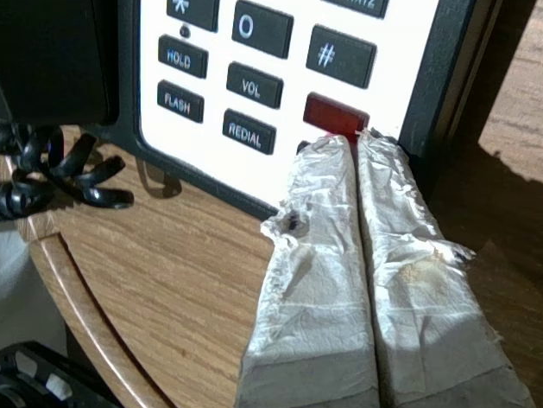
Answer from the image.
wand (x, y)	Not in frame.
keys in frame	True.
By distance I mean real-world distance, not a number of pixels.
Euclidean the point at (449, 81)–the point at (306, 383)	2.5in.
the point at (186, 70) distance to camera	5.3in.
